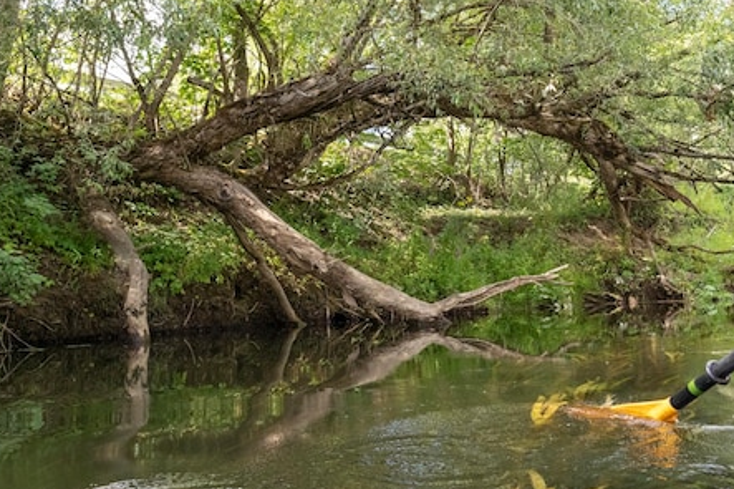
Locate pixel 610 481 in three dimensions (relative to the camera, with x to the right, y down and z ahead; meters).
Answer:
(1.10, 1.07, 3.52)

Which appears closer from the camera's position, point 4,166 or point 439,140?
point 4,166

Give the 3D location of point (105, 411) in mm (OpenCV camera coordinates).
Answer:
(-1762, 1124, 5212)

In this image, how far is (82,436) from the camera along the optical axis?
14.9 feet

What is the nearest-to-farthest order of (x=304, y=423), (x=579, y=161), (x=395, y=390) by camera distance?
(x=304, y=423), (x=395, y=390), (x=579, y=161)

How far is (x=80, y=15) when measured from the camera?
23.0 feet

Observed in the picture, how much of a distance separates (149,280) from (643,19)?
594 centimetres

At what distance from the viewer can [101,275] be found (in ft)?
27.9

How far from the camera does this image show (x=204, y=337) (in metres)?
9.18

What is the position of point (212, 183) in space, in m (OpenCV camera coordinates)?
(-1.76, -0.70, 8.79)

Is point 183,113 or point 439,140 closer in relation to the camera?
point 183,113

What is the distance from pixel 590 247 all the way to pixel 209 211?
241 inches

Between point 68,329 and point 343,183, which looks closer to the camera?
point 68,329

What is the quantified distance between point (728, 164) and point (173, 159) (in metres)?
6.24

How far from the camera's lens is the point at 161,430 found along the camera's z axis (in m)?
4.72

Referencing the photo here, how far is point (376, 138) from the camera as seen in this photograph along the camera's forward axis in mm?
10955

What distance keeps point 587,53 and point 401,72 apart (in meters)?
1.76

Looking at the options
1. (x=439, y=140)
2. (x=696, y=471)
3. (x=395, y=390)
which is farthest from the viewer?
(x=439, y=140)

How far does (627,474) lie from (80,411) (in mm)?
3499

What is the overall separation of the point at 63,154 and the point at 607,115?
6064 mm

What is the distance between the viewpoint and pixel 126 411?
17.2ft

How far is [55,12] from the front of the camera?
700 centimetres

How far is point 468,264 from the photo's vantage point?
11830 mm
